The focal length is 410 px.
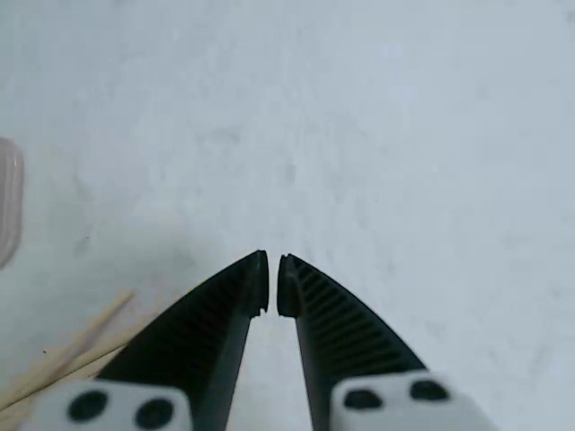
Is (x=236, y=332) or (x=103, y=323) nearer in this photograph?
(x=236, y=332)

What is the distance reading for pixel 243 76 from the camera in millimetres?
217

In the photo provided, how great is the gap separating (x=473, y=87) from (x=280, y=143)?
0.10 m

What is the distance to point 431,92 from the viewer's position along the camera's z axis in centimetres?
21.1

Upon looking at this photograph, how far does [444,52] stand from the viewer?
0.703ft

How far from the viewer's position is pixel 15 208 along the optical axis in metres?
0.21

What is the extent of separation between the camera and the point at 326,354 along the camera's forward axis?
9.2cm

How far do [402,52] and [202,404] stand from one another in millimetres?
199

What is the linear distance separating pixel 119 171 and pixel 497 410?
8.40 inches

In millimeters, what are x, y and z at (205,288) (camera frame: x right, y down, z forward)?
(-22, 22, 117)

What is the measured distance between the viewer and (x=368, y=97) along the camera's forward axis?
0.21 m

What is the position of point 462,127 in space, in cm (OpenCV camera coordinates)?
(9.1, -4.2, 20.7)

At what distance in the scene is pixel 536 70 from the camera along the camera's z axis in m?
0.21

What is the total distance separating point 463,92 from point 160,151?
0.16 metres

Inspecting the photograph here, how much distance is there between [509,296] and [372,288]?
64 millimetres

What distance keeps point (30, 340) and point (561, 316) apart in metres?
0.25

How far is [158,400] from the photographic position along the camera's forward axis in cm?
7.5

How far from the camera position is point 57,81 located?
0.726 ft

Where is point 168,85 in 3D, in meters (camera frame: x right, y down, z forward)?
(-0.061, -0.067, 0.218)

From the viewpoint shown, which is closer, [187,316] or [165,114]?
[187,316]

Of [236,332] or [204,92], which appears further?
[204,92]
